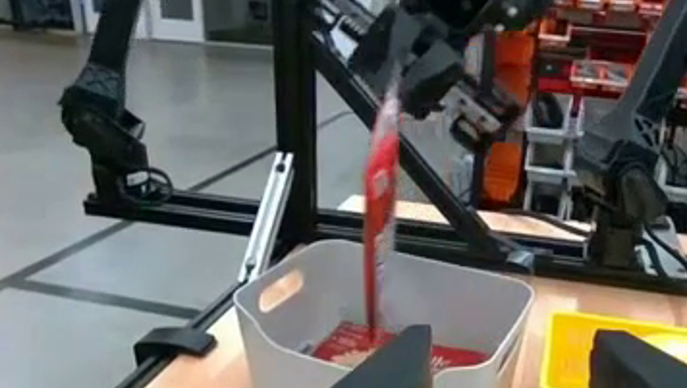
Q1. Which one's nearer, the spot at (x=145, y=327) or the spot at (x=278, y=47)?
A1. the spot at (x=278, y=47)

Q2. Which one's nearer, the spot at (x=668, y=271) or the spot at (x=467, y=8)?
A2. the spot at (x=467, y=8)

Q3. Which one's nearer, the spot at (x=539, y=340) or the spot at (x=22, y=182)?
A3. the spot at (x=539, y=340)

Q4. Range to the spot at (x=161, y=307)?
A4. 2.268m

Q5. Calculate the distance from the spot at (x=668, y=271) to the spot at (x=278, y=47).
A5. 0.474m

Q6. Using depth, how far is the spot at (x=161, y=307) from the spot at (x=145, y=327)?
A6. 0.141m

